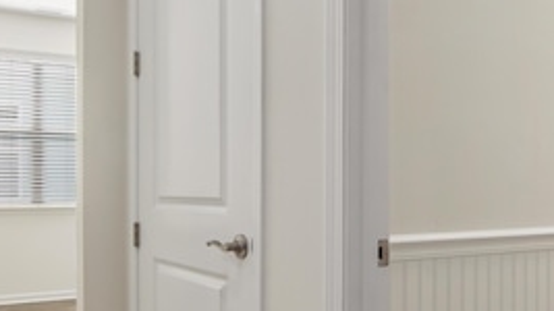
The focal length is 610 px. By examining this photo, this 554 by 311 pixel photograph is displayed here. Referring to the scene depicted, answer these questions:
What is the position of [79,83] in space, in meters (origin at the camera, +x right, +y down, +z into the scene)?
(-0.74, -0.27, 2.25)

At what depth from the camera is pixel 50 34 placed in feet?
18.0

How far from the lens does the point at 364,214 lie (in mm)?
1287

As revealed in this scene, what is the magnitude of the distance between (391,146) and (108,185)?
48.3 inches

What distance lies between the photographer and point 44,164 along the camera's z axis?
17.9 feet

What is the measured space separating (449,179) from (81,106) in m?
1.37

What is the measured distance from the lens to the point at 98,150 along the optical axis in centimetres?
225

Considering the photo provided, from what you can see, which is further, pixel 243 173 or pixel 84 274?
pixel 84 274

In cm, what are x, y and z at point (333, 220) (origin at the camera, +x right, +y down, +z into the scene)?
(11, 14, 128)

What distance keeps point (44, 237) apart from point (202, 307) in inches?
159

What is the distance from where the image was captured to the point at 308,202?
1.36 meters

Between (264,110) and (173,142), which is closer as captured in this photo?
(264,110)

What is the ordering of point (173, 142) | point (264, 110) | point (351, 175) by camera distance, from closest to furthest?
1. point (351, 175)
2. point (264, 110)
3. point (173, 142)

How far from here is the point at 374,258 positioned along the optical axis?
1284 mm

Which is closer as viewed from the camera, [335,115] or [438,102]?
[335,115]

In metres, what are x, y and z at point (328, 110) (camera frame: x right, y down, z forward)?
(0.11, -0.09, 1.31)

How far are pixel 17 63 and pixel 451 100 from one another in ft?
15.5

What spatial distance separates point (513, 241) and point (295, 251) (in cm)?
63

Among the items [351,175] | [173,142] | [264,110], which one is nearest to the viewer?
[351,175]

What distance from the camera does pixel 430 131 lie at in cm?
150

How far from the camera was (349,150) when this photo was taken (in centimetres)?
128

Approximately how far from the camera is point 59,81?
218 inches

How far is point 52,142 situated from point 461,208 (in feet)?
15.4
